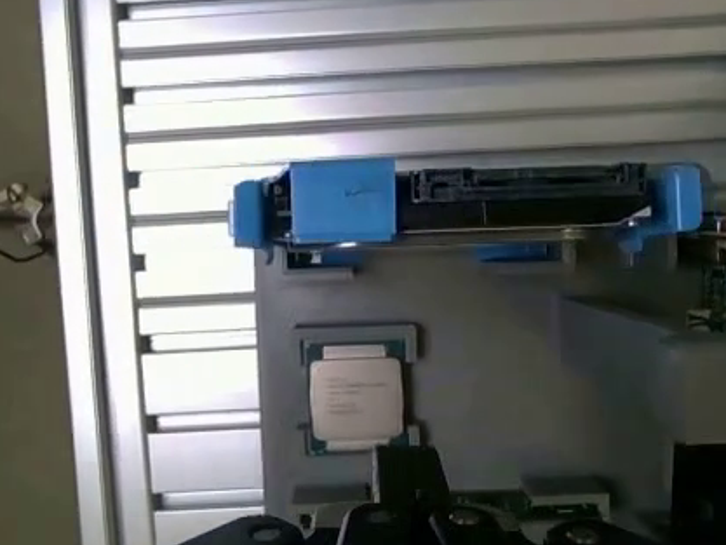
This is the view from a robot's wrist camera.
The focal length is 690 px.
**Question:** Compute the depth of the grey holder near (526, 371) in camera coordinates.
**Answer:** Looks like 13 in.

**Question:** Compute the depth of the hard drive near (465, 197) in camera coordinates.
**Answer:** Looks like 7 in.

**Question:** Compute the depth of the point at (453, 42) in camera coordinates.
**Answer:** Looks like 13 in.

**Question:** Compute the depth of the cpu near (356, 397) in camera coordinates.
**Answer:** Looks like 12 in.

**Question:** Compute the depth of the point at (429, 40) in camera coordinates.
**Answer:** Looks like 13 in.

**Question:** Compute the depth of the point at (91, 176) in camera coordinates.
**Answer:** Looks like 13 in.

